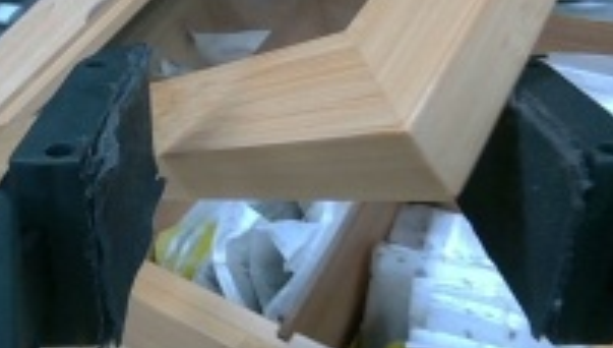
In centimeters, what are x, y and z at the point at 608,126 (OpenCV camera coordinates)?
(3.8, -0.6, 8.5)

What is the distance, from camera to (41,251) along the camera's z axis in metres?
0.078

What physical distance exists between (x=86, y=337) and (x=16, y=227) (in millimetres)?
21

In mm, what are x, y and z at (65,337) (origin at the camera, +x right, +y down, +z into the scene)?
(-31, 21, 86)

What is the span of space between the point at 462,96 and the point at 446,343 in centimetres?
9.8

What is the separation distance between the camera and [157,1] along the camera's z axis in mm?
299

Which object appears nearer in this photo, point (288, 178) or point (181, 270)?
point (288, 178)

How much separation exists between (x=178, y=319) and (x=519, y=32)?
129 millimetres

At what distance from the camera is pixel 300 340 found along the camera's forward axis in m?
0.177

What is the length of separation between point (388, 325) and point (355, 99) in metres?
0.118

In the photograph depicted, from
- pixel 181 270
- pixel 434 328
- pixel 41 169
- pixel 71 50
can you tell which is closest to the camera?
pixel 41 169

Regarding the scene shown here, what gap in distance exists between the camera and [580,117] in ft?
0.288

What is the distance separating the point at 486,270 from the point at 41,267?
0.141 m

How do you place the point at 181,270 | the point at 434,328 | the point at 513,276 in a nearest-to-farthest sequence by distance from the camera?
the point at 513,276 → the point at 434,328 → the point at 181,270

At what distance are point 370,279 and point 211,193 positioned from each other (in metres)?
0.091

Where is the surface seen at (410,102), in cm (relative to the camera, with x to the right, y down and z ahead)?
(1.3, -1.0, 8.8)

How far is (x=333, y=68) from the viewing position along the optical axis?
107 millimetres

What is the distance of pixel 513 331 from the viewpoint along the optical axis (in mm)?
173

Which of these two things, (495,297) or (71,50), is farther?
(71,50)

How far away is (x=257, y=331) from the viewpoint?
181 millimetres

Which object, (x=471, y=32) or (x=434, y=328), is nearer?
(x=471, y=32)

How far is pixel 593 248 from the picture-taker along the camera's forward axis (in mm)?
83

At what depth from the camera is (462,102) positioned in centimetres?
9.1
